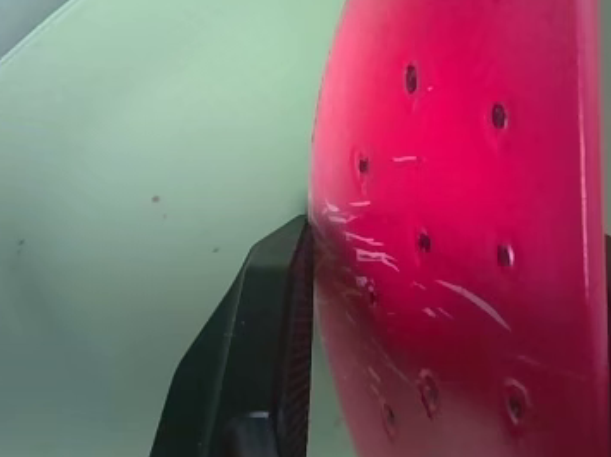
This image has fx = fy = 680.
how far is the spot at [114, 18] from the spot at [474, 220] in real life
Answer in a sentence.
Going straight from the spot at [474, 220] to the spot at [114, 18] covers 7.2 cm.
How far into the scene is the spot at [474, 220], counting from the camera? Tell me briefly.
The spot at [474, 220] is at a depth of 9.0 cm.
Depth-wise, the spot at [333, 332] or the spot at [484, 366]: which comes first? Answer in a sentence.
Weighing the spot at [333, 332] against the spot at [484, 366] for camera distance, the nearer is the spot at [484, 366].
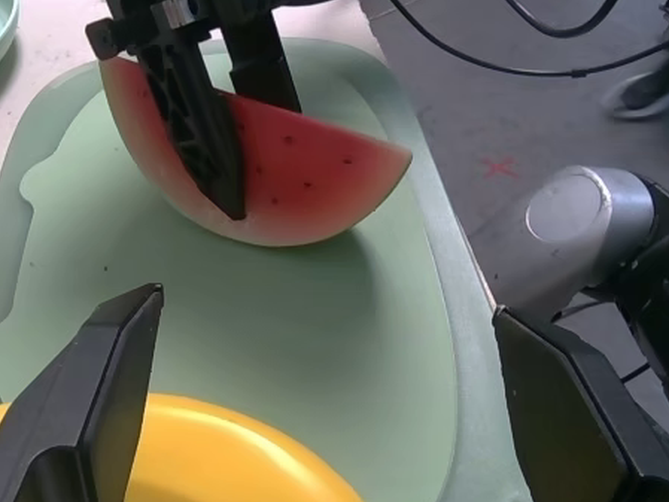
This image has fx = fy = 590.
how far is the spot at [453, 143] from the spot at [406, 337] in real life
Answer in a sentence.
Going straight from the spot at [406, 337] to the spot at [453, 143] covers 159.3 cm.
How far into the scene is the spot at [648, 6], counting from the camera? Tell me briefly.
The spot at [648, 6] is at a depth of 214.8 cm.
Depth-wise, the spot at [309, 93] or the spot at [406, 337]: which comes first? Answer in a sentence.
Weighing the spot at [309, 93] against the spot at [406, 337] for camera distance, the nearer is the spot at [406, 337].
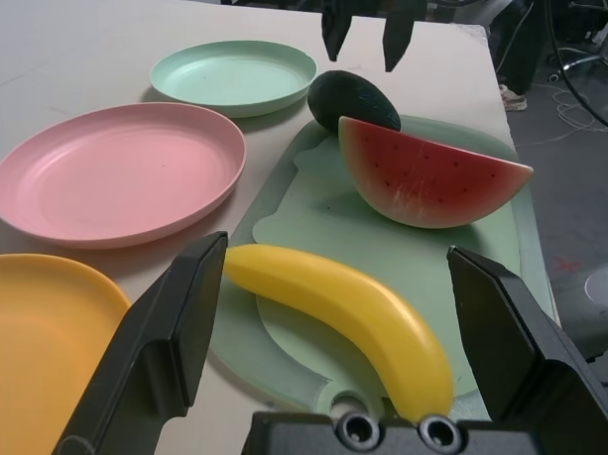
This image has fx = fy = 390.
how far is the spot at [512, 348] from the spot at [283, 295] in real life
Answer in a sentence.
Going straight from the spot at [283, 295] to the spot at [512, 348] covers 14.5 cm.
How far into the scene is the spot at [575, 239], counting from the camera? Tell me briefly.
The spot at [575, 239] is at a depth of 157.5 cm.
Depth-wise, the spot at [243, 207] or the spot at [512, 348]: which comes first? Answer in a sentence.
Weighing the spot at [243, 207] against the spot at [512, 348] for camera distance, the nearer is the spot at [512, 348].
